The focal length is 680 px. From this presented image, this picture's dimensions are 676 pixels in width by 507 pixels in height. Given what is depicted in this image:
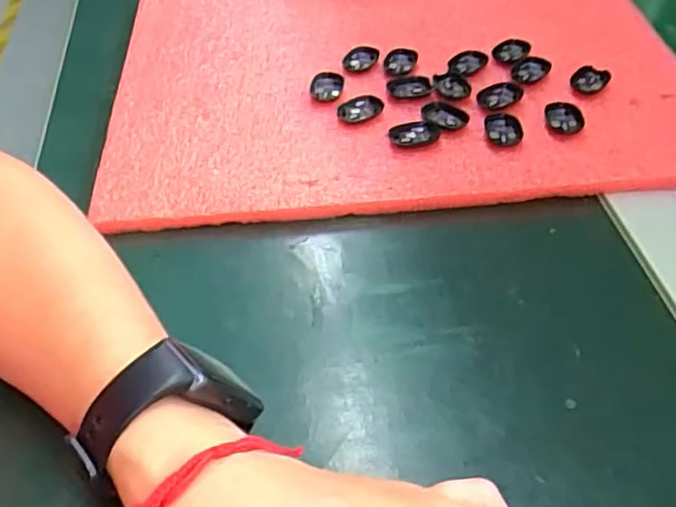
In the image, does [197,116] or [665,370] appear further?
[197,116]

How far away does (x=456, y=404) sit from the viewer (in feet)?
0.894

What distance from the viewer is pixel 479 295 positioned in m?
0.311

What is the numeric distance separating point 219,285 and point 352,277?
0.206ft

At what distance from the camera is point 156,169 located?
14.35 inches

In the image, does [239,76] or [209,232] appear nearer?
[209,232]

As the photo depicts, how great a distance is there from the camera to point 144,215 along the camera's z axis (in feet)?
1.118

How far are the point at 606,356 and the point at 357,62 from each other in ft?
0.787

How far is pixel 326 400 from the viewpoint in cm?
27.5

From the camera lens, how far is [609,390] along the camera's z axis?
278 millimetres

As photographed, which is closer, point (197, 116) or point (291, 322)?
point (291, 322)

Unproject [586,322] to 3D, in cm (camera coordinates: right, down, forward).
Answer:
(11.0, 3.1, 30.1)

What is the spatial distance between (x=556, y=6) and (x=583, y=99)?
0.354 ft

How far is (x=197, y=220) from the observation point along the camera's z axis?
1.111 feet

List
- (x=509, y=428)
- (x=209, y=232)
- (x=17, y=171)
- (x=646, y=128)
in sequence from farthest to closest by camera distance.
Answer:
1. (x=646, y=128)
2. (x=209, y=232)
3. (x=17, y=171)
4. (x=509, y=428)

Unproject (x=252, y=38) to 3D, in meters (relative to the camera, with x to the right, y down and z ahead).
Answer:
(-0.057, -0.144, 0.451)

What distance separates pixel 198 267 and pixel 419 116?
154mm

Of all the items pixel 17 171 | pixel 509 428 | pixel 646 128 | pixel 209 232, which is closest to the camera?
pixel 509 428

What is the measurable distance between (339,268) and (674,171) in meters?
0.185

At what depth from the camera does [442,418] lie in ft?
0.881

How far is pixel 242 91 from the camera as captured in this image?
1.345 feet

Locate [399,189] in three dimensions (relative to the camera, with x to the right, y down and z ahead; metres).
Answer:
(0.031, -0.033, 0.347)

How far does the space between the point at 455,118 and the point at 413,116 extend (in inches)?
0.97
